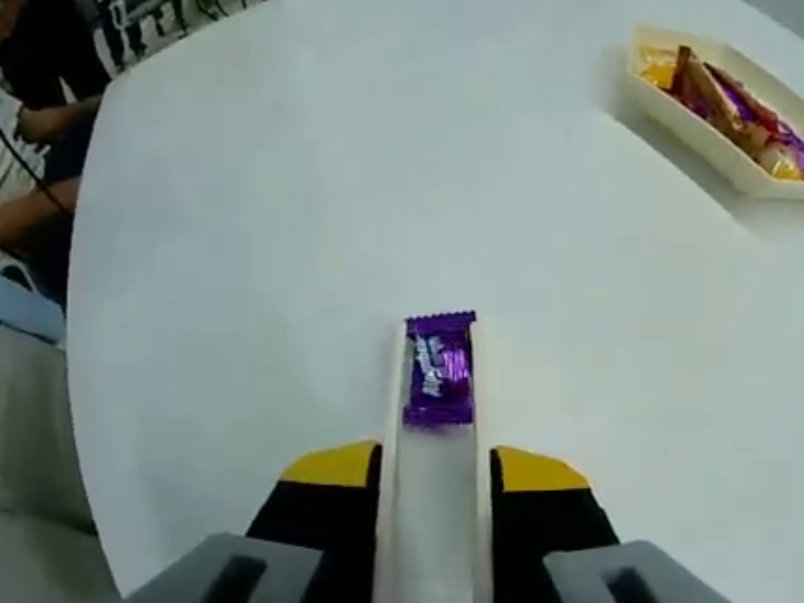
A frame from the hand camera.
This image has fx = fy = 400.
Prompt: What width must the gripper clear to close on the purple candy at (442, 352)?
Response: 2.0cm.

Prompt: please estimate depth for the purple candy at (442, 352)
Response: 13.4cm.

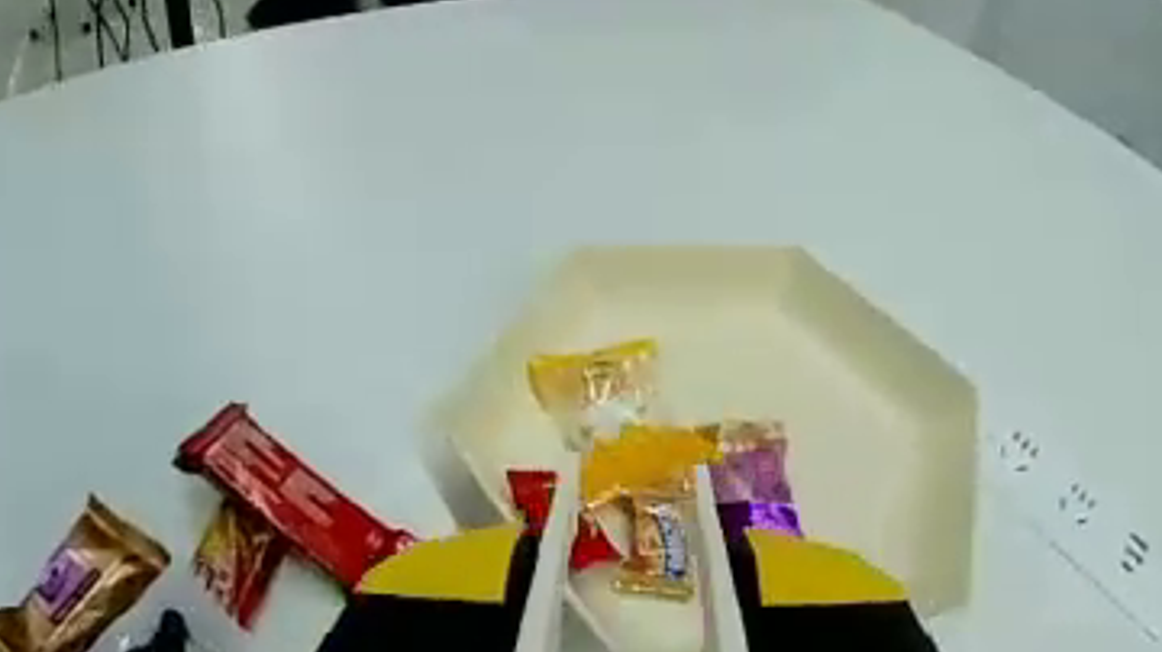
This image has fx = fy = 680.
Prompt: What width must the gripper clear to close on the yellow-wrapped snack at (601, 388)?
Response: 4.4cm.

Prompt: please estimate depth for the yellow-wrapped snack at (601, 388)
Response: 25.7cm.

